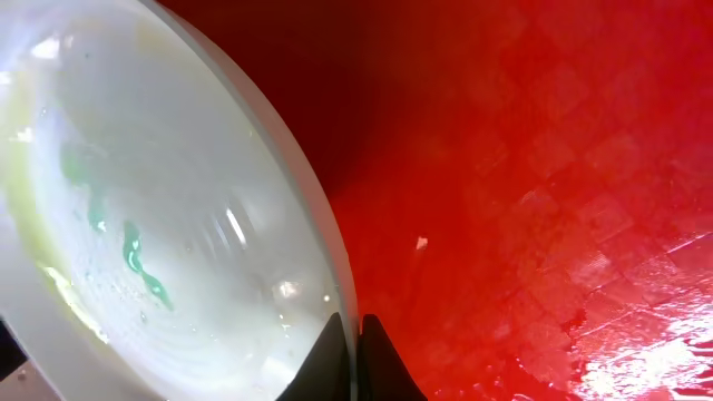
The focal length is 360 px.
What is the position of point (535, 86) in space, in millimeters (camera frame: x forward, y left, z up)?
(102, -52, 32)

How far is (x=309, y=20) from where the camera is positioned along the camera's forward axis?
0.12 m

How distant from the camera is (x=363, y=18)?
0.369 ft

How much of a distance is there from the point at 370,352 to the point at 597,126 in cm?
8.7

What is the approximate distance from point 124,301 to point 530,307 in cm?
14.2

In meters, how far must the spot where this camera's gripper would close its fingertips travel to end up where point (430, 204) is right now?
0.05

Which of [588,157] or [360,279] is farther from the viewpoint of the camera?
[360,279]

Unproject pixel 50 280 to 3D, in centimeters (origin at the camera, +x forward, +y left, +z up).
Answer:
(13.6, 11.5, -3.1)

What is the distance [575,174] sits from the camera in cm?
10.6

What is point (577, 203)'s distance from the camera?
108mm

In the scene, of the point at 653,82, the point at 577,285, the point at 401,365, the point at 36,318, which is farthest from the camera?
the point at 36,318

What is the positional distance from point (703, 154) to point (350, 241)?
0.351 feet

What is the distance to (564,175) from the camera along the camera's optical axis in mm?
107

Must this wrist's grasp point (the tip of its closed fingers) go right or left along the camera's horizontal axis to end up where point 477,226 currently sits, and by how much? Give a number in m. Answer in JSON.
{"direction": "right", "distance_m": 0.042}

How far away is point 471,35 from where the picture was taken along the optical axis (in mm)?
104

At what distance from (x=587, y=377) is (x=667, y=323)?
1.22 inches

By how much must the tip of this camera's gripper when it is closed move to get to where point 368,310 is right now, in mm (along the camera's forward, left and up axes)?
(51, -6, -10)

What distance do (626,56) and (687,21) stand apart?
0.043ft

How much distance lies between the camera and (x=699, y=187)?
9.7cm

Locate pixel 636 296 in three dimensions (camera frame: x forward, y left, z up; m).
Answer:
(0.110, -0.087, -0.030)

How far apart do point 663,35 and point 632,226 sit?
5.2 cm

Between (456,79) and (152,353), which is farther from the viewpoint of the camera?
(152,353)

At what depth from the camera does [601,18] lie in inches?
3.65

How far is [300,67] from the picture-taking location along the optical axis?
124 mm

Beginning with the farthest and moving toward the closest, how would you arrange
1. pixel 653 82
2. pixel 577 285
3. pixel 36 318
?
pixel 36 318, pixel 577 285, pixel 653 82

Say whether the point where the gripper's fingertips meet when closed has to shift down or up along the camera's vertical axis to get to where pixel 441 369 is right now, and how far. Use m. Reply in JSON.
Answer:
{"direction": "down", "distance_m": 0.033}

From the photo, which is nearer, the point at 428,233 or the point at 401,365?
the point at 401,365
